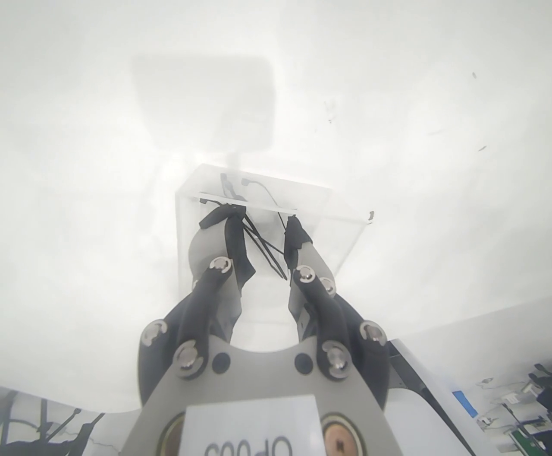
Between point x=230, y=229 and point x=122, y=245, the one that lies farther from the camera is point x=122, y=245.
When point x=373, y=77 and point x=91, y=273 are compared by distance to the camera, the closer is point x=373, y=77.
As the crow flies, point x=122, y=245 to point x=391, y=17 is 20.8 centimetres.
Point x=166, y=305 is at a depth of 18.5 centimetres.
